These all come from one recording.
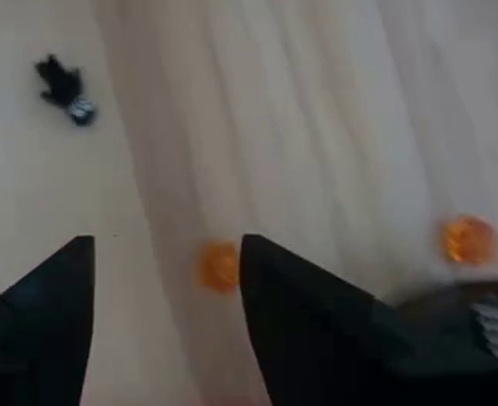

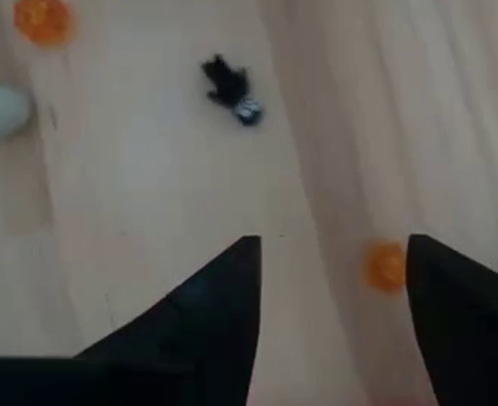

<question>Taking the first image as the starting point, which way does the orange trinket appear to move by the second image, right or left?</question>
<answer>right</answer>
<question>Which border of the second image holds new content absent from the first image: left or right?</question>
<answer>left</answer>
